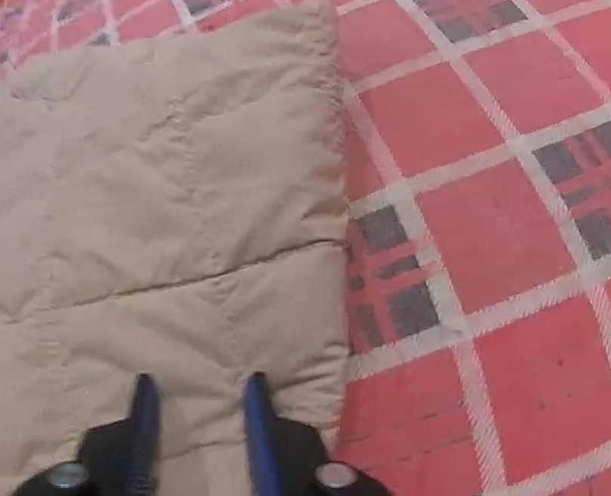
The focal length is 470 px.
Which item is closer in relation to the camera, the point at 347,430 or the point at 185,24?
the point at 347,430

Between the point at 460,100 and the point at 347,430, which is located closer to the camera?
the point at 347,430

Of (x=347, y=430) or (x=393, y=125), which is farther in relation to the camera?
(x=393, y=125)

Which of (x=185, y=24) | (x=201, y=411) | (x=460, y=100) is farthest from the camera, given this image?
(x=185, y=24)

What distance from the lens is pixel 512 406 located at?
0.119m

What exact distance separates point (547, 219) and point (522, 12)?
0.111 metres

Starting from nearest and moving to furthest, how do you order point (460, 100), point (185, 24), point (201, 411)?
point (201, 411) → point (460, 100) → point (185, 24)

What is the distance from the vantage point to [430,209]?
0.153 meters

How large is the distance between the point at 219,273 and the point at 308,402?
4.8 centimetres

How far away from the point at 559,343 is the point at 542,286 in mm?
18

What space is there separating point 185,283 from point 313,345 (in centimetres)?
4.5

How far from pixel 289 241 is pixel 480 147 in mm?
79

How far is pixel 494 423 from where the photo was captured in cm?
11.9

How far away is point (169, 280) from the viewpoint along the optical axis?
0.468ft

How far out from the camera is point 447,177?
15.6 cm

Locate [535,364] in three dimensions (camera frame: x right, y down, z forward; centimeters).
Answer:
(6.9, 3.2, 12.2)

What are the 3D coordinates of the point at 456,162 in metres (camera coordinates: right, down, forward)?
(0.054, -0.030, 0.158)

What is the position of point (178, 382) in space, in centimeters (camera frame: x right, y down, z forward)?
(-3.7, 4.0, 13.0)

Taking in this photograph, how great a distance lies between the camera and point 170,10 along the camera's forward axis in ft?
0.843

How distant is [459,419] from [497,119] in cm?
10.6

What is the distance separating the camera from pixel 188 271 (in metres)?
0.142

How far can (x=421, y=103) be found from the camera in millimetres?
172

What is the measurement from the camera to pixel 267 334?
5.11 inches
